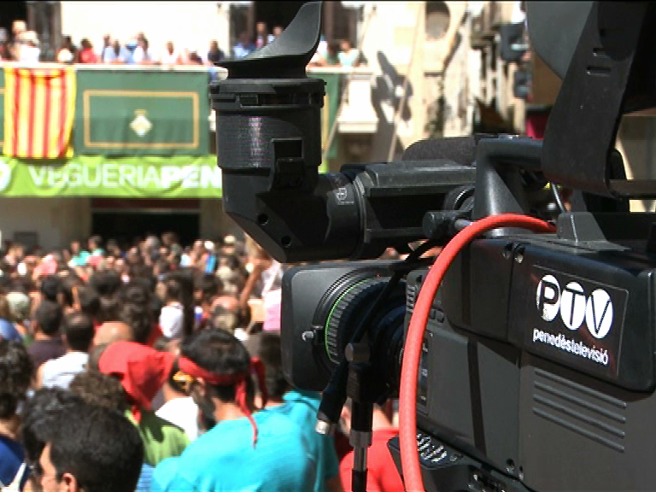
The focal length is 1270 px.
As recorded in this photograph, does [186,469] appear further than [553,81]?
No

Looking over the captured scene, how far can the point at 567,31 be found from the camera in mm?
1731

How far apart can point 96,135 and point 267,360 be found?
16.8m

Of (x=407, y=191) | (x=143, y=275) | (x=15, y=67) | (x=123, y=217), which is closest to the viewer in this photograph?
(x=407, y=191)

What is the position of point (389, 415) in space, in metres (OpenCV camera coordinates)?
(0.24, 0.68, 5.08)

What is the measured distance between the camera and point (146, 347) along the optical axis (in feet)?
17.4

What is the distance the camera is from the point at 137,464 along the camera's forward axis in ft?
10.5

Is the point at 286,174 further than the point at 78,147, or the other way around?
the point at 78,147

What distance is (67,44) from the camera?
2158 cm

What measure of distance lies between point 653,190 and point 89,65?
1998 cm

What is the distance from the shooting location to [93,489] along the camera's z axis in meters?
3.08

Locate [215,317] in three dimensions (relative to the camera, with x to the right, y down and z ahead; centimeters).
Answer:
(-59, 37, 669)

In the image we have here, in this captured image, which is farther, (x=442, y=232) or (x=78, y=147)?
(x=78, y=147)

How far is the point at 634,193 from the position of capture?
5.64 ft

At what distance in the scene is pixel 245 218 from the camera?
235 centimetres

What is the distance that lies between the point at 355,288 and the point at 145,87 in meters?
18.7

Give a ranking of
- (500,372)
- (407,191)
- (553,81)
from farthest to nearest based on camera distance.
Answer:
(553,81), (407,191), (500,372)

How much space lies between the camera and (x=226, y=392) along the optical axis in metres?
4.16

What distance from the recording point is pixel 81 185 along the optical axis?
21078mm

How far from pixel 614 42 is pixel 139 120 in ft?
64.4

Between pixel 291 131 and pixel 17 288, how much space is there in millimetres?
6796

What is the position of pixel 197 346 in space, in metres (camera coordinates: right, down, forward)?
(-0.43, 0.33, 4.22)

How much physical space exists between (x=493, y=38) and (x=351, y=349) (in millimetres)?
18984
